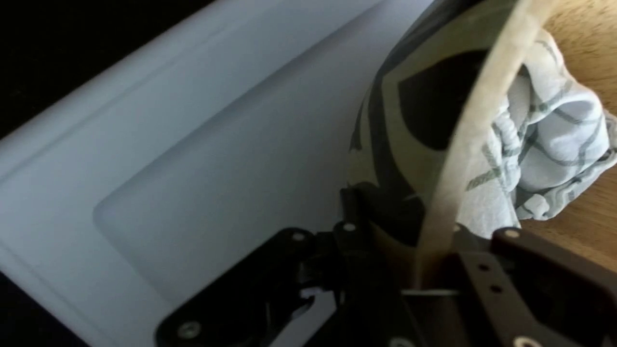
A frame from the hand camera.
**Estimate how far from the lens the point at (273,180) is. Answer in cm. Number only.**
28.4

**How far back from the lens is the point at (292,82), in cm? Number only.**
27.5

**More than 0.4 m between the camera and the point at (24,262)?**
no

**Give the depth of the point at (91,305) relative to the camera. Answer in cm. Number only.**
24.5

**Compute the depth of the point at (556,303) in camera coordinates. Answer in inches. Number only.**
4.1

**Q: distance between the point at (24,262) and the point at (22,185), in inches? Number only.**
2.0

